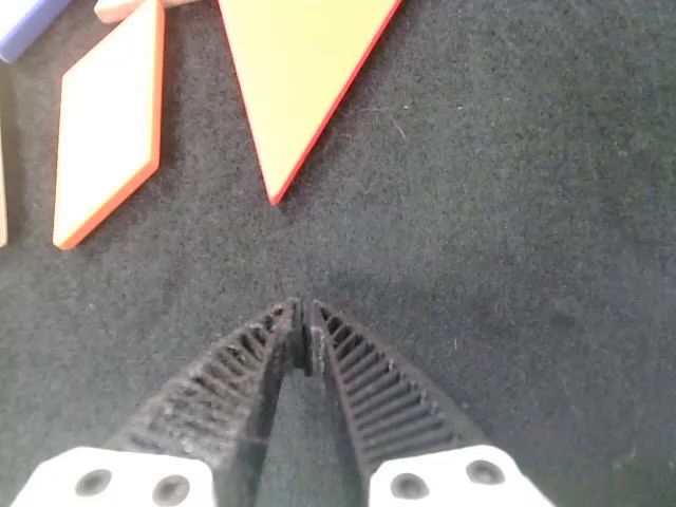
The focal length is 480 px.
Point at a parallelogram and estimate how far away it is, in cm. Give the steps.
Pixel: (111, 115)
Endpoints: (59, 122), (161, 127)
Size in pixels = √((161 - 59)² + (127 - 122)²) = 102 px
Actual size ≈ 2.7 cm
Distance = focal length · actual size / size in pixels = 480 · 2.7 / 102 = 12.7 cm
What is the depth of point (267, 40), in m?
0.132
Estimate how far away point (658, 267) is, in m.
0.134
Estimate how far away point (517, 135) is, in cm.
13.8
